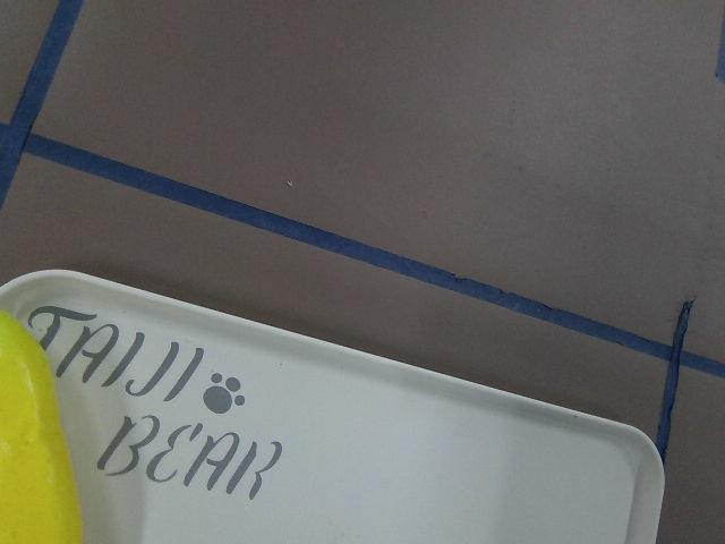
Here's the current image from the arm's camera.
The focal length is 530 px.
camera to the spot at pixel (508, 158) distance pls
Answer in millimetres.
It's roughly 323 mm from the lens.
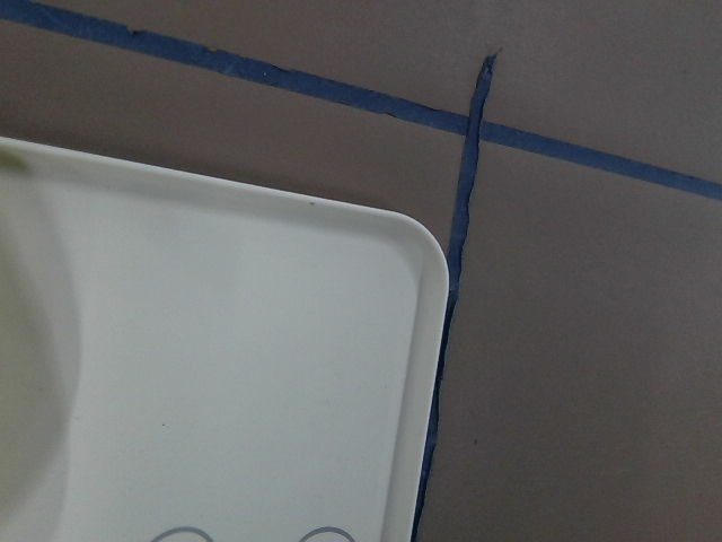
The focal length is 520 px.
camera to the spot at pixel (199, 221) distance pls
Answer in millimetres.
It's roughly 231 mm from the lens.
